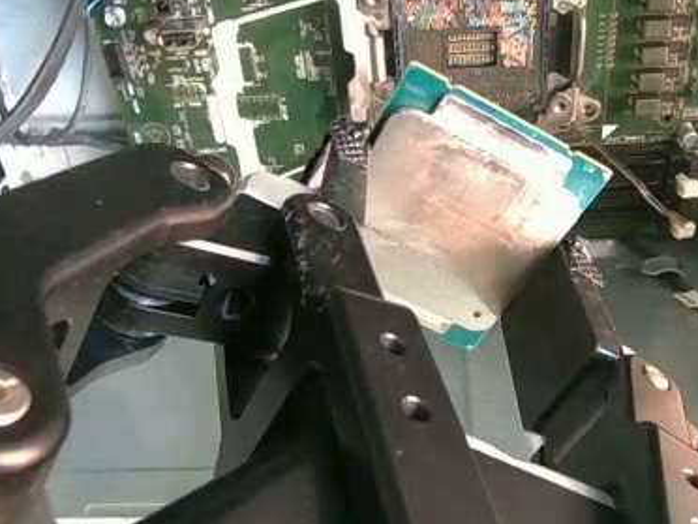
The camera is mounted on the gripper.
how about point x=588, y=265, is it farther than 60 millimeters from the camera Yes
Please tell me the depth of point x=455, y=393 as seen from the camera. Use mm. I'd estimate 265 millimeters.
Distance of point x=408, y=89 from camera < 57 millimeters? No
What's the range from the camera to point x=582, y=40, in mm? Roughly 271 millimeters.
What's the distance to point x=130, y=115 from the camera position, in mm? Roughly 312 millimeters from the viewpoint.
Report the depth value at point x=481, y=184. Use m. Roughly 0.139 meters from the viewpoint.
